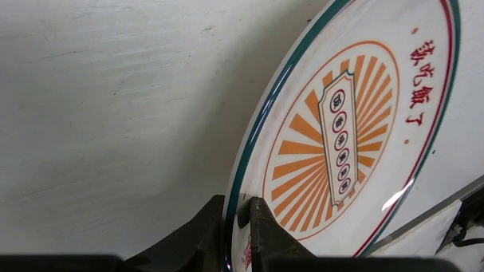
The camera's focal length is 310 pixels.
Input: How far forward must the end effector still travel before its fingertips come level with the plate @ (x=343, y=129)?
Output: ~5.8 centimeters
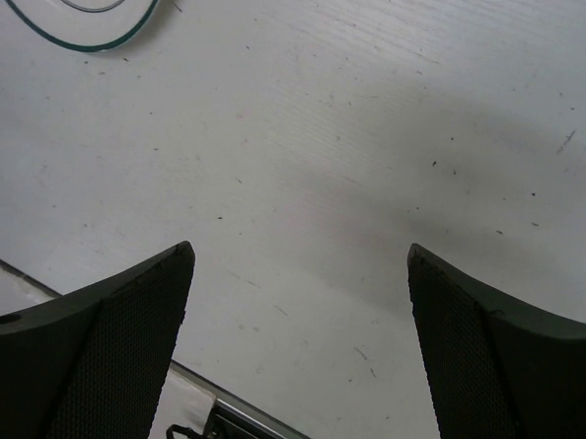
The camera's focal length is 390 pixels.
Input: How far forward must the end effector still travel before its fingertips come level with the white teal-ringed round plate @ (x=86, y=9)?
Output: ~22.5 centimeters
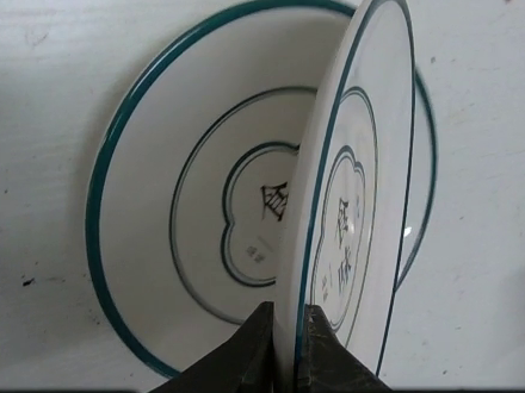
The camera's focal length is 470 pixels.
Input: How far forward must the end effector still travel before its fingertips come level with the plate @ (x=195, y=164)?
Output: ~7.1 centimeters
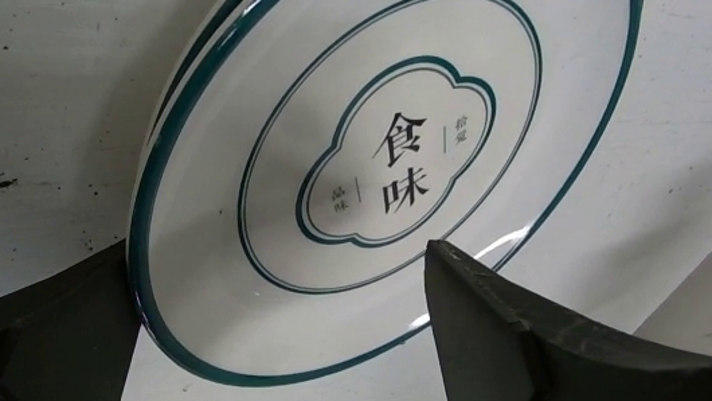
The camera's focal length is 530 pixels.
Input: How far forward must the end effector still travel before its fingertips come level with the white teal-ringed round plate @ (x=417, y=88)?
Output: ~3.7 centimeters
